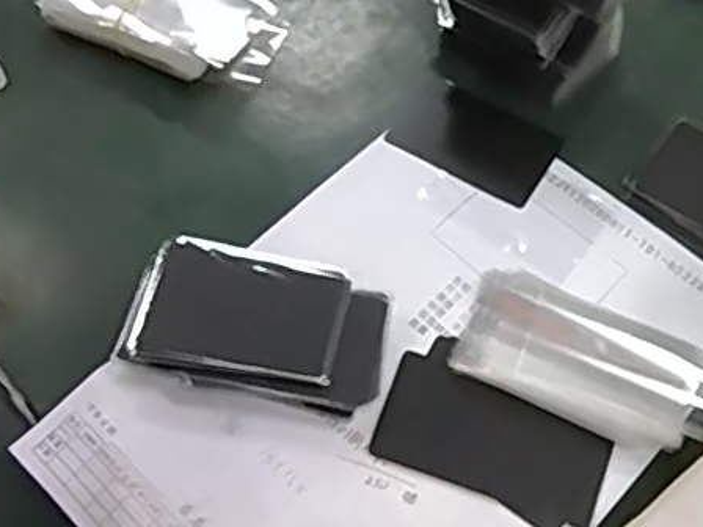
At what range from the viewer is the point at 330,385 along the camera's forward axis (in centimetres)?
40.1

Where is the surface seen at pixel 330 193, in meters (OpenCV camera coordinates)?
(-0.011, -0.037, 0.475)

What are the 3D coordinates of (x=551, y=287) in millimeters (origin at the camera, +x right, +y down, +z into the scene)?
(98, 12, 443)

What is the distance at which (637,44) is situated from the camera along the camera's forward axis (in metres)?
0.511

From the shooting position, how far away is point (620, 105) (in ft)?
1.617

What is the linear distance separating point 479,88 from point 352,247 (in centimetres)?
12.4

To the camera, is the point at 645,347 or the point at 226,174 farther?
the point at 226,174

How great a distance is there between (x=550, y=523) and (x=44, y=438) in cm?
22.6

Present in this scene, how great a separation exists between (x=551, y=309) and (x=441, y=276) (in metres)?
0.055

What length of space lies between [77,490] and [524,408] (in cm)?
20.1

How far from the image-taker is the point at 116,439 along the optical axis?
40.7cm

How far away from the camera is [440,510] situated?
393mm

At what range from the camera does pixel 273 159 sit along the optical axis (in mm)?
484

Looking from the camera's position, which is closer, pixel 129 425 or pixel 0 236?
pixel 129 425

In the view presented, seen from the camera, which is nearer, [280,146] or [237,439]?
[237,439]

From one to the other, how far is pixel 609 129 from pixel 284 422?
236 millimetres

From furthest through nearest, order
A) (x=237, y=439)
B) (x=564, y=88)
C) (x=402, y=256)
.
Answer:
(x=564, y=88), (x=402, y=256), (x=237, y=439)

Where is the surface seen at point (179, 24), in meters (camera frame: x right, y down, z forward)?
(-0.094, -0.132, 0.501)

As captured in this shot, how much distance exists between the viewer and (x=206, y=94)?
0.509 metres

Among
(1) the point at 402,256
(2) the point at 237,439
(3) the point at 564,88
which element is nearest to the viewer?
(2) the point at 237,439

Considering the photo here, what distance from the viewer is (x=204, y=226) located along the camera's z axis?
0.466m

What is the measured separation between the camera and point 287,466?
40.2 cm

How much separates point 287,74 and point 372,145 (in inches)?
2.60
